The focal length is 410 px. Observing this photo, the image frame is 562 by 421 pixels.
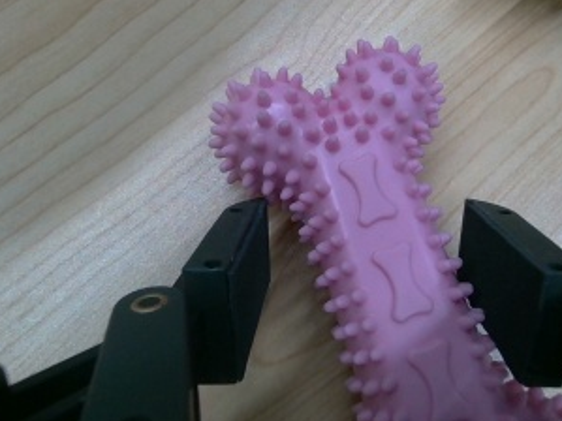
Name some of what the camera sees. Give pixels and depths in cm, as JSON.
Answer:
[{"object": "bone-shaped chew toy", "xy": [378, 254], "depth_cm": 7.1}]

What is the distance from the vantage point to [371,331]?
69mm

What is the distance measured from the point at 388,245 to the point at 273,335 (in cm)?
4.8

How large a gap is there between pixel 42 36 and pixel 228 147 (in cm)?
9.0

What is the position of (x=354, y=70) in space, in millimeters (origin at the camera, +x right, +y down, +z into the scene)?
(15, -29, 82)

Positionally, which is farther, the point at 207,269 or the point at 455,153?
the point at 455,153

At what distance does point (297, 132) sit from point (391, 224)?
25 millimetres

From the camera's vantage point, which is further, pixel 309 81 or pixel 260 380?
pixel 309 81

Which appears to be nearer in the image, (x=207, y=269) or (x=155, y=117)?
(x=207, y=269)

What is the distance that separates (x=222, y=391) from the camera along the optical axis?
103 mm

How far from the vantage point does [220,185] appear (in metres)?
0.117

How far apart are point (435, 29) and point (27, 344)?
14.7 cm

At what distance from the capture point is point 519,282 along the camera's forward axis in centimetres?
6.7

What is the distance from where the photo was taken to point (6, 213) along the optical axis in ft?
0.389

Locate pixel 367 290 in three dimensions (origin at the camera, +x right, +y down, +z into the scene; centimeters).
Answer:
(1.5, 1.4, 7.0)

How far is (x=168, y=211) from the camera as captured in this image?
0.116 metres

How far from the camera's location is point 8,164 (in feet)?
0.401

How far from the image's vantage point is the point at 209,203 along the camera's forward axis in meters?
0.116
